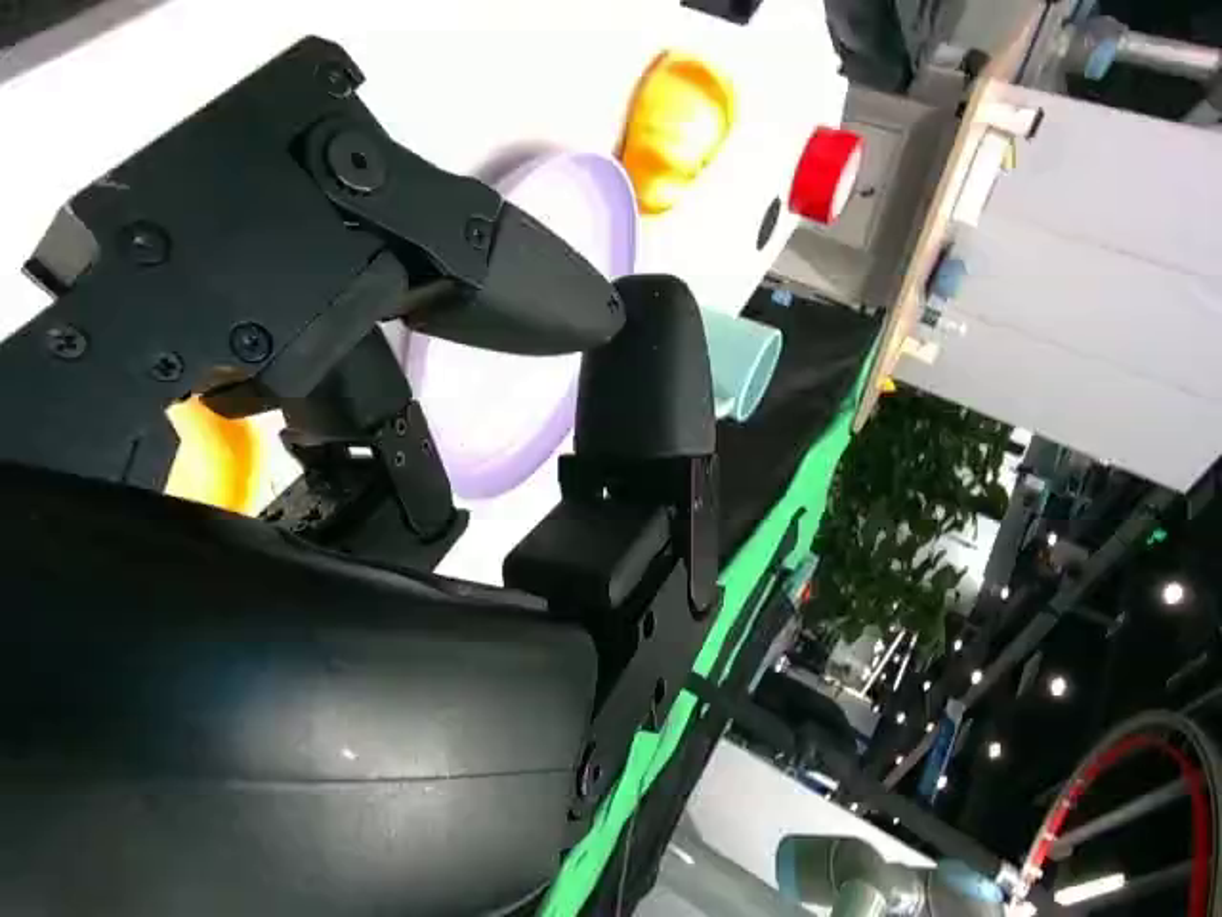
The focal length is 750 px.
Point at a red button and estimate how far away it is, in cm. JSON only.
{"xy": [825, 176], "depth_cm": 76.8}
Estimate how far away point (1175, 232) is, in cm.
193.8
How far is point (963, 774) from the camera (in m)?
4.96
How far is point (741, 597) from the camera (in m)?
1.01
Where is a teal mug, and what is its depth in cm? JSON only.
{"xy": [743, 365], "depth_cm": 57.1}
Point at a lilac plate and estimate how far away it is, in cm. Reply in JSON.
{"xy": [501, 411], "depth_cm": 44.2}
